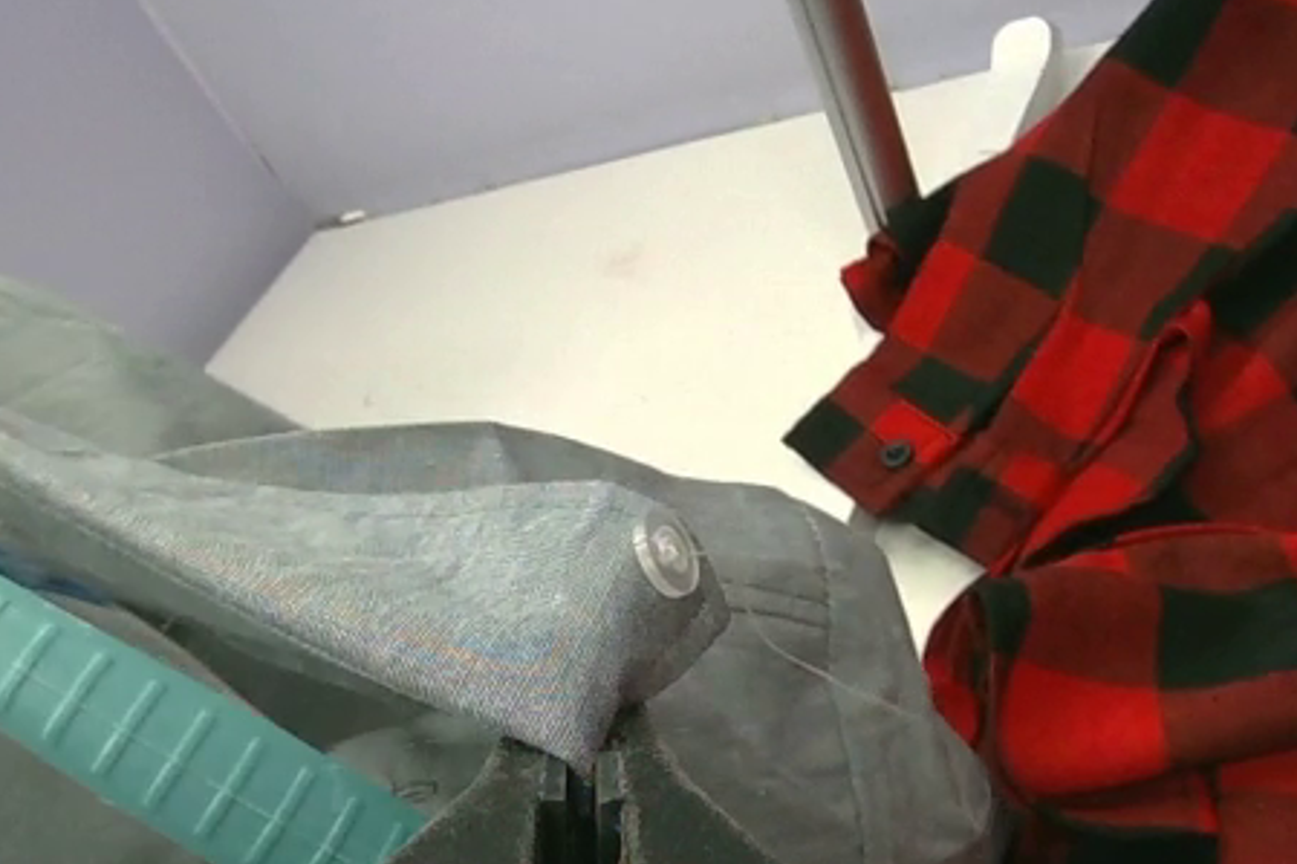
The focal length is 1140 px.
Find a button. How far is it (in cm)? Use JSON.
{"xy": [662, 556], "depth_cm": 13.4}
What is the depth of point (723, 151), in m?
0.674
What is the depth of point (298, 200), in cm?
96.9
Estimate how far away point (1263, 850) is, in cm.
26.4
